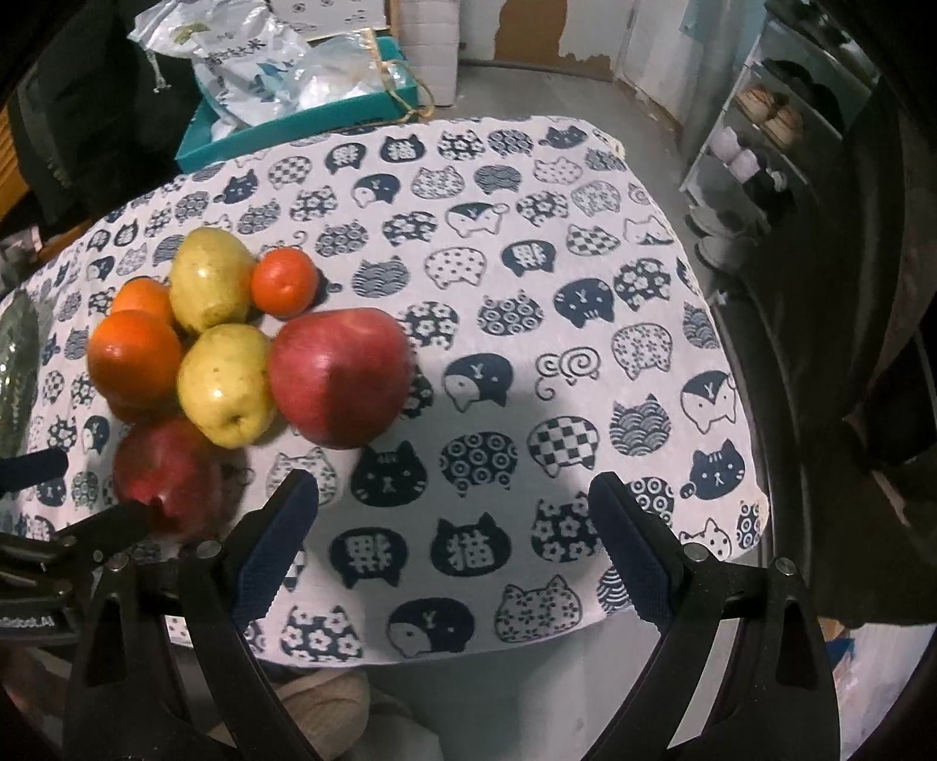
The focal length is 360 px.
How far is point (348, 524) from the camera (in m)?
0.170
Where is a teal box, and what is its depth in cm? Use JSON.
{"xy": [305, 123], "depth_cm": 35.2}
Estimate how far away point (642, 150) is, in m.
0.912
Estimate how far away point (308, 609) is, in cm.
13.9
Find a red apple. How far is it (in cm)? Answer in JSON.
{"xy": [341, 378], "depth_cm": 14.5}
